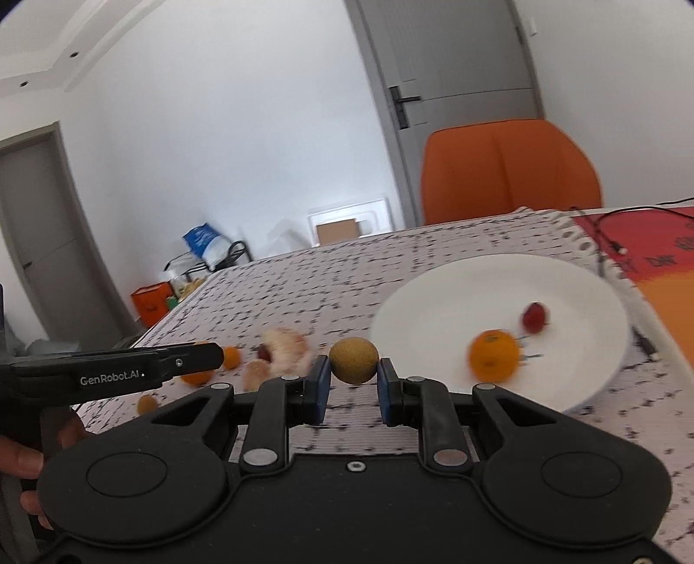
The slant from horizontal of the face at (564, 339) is 11°.
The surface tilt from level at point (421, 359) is 24°.
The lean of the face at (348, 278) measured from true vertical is 90°.
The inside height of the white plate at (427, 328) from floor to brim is 3.2cm.
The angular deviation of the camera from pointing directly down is 65°.
